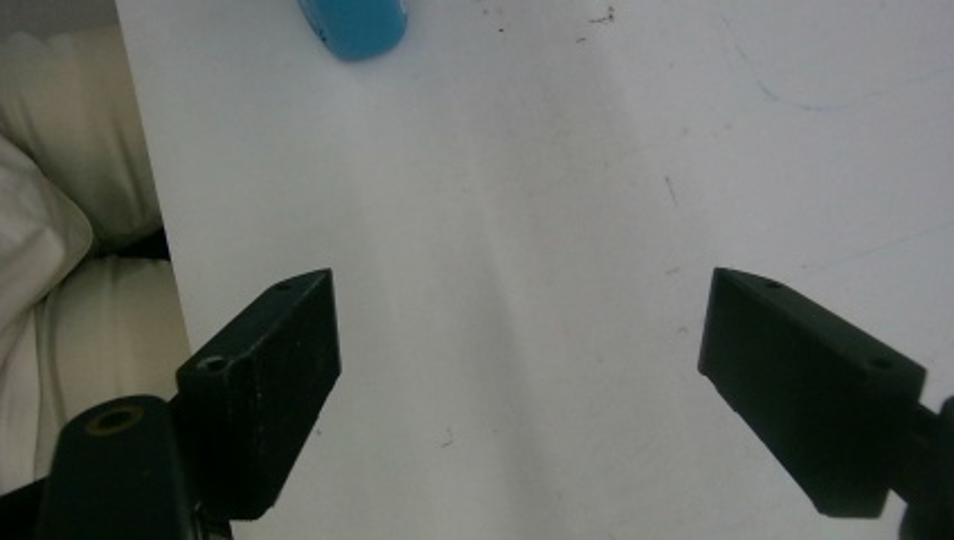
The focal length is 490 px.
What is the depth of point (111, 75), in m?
0.38
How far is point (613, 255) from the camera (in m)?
0.23
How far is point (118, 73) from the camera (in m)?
0.38
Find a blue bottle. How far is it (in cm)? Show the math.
Position in the image: (358, 28)
Endpoints: (316, 30), (403, 30)
Size in the image = 403 - 316 = 87 px
True size ≈ 4.0 cm
Depth = focal length × true size / size in the image = 490 × 4.0 / 87 = 22.5 cm
